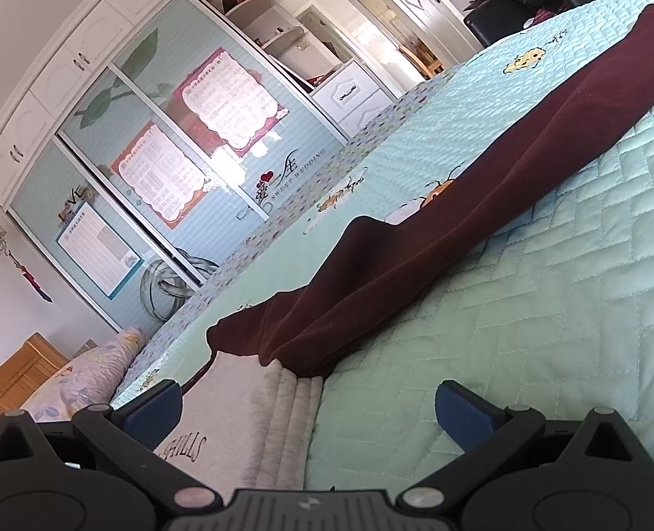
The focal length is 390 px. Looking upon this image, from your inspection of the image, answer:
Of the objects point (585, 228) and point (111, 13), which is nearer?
point (585, 228)

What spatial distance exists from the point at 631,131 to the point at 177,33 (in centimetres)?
266.5

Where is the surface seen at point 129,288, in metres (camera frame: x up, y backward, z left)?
(-0.135, -2.390, 1.329)

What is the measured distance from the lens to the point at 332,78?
2331 mm

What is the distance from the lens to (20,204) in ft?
7.037

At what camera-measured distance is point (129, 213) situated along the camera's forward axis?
2296 mm

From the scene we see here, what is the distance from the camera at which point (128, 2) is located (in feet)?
6.439

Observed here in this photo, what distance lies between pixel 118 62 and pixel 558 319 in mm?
2799

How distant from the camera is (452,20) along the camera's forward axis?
2.413 metres

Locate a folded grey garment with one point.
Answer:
[248, 422]

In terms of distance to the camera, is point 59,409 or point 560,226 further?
point 59,409

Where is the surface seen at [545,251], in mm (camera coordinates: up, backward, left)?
(9, -172, -108)

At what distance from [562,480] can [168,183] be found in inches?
99.76

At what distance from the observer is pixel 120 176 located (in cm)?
224.2

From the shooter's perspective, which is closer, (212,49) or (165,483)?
(165,483)

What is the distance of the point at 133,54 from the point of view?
2078mm

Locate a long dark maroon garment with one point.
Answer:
[493, 202]

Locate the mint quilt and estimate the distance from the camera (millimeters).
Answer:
(598,317), 120 millimeters

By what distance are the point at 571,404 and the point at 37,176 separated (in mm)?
2997

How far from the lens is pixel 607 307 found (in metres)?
0.119
